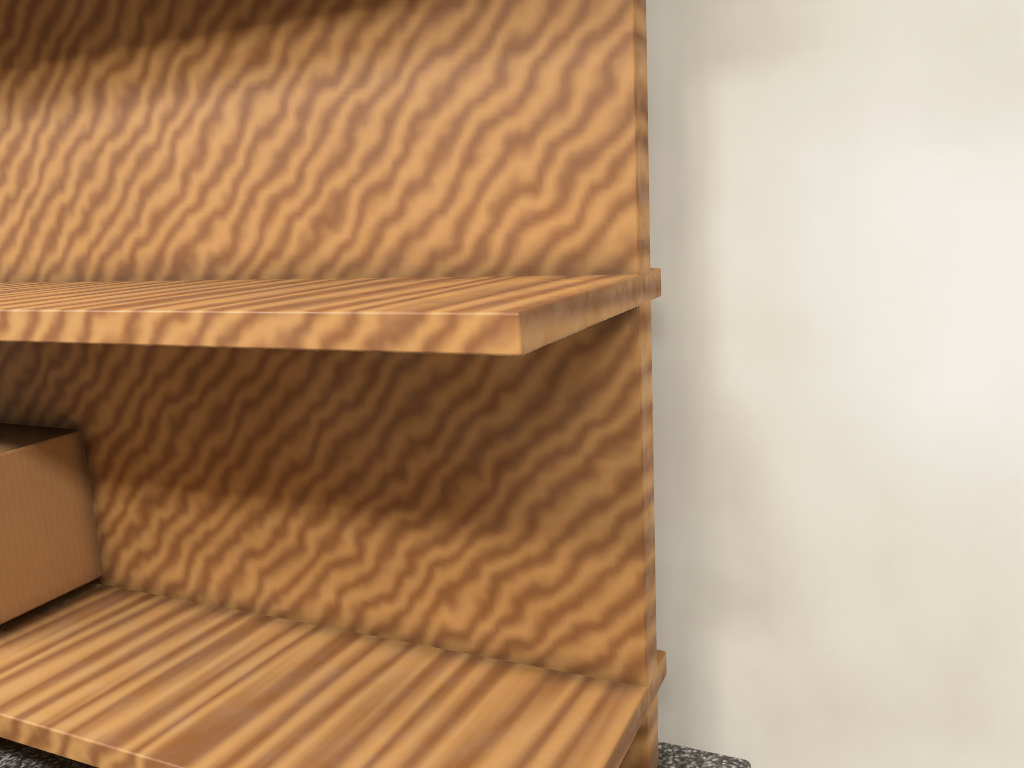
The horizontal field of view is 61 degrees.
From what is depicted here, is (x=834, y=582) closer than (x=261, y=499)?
Yes

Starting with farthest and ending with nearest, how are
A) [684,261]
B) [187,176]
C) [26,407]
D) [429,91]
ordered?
[26,407]
[187,176]
[684,261]
[429,91]

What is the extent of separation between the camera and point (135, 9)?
117.1 centimetres

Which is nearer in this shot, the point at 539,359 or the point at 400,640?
the point at 539,359

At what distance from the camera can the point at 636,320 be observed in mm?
969

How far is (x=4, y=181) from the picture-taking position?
4.406ft

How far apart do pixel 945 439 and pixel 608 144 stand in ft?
1.727

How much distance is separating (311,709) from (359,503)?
269 millimetres

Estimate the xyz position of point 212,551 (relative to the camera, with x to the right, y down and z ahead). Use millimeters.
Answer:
(-454, 254, 1318)

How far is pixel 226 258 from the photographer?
1.192 meters

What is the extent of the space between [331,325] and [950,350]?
2.326 feet

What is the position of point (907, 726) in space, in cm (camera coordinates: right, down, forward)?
(50.5, 43.8, 111.0)

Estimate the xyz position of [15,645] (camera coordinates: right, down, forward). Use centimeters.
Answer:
(-71.0, 37.4, 124.3)

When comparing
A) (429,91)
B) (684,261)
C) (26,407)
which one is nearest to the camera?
(429,91)

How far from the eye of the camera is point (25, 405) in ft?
4.689

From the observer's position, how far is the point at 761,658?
117.3cm

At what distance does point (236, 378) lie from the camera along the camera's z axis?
122.8 cm

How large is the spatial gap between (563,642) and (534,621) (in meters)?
0.045

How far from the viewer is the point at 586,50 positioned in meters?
0.931

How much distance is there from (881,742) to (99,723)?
97.8cm

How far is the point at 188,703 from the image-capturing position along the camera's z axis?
1.071 meters

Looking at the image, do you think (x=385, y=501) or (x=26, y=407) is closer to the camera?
(x=385, y=501)

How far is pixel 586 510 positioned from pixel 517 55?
0.528 m
